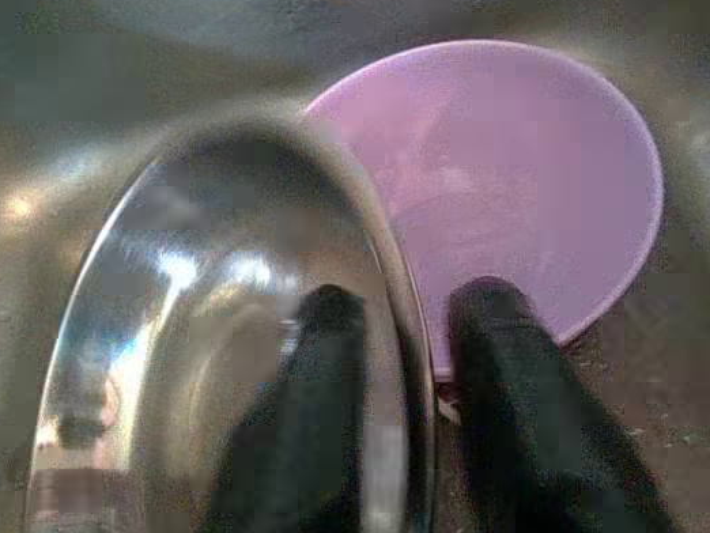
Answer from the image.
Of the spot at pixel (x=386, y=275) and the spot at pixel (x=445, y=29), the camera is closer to the spot at pixel (x=386, y=275).
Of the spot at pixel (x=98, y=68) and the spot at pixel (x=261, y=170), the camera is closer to the spot at pixel (x=261, y=170).
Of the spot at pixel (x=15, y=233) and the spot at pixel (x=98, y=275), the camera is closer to the spot at pixel (x=98, y=275).
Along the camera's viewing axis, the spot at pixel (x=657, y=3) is 197 mm out.
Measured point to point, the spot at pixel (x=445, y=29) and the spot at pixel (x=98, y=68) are 144 mm apart.
